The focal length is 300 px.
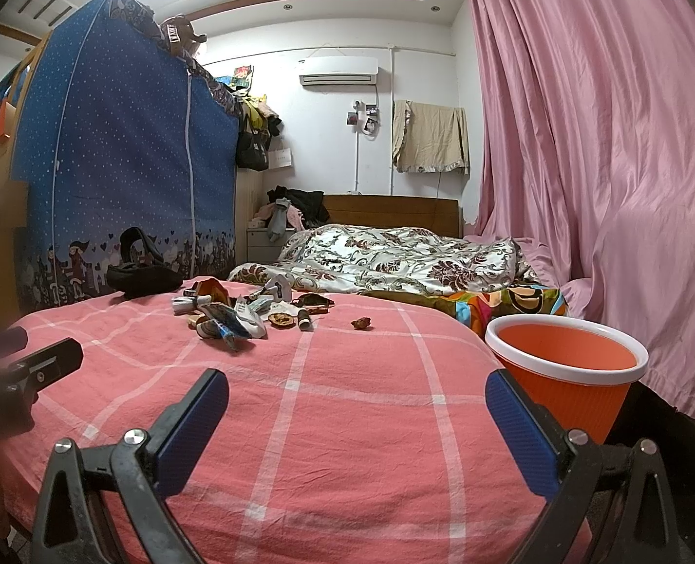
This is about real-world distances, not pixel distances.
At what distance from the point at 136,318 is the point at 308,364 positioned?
0.770ft

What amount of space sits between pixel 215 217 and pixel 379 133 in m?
1.86

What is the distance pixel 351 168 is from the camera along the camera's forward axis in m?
2.76

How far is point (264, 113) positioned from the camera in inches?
91.56

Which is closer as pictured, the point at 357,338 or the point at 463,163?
the point at 357,338

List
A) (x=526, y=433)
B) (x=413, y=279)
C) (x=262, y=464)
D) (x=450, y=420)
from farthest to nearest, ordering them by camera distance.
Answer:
1. (x=413, y=279)
2. (x=450, y=420)
3. (x=262, y=464)
4. (x=526, y=433)

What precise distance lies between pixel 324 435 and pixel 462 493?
91mm

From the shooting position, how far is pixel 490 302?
0.77 meters

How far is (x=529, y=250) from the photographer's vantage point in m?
1.21

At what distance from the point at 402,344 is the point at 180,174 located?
4.592 ft

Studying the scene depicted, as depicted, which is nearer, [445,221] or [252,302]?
[252,302]

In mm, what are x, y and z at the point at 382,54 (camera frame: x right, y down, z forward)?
(360, -2461, 2523)

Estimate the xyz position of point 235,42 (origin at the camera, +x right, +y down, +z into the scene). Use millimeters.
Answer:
(-1369, -2908, 2562)

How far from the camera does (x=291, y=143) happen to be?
2726mm

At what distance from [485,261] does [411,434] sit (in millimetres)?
1136

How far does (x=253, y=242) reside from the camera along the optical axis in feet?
7.86

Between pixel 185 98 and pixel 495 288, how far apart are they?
1707mm

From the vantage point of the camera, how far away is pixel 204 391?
3.56 inches

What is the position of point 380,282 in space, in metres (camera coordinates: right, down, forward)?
(0.111, 0.003, 1.015)

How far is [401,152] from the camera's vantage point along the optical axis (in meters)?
2.59

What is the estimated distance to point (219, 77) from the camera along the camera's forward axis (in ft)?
8.57

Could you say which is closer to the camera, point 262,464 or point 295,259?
point 262,464

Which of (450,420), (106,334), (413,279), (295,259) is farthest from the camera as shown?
(295,259)
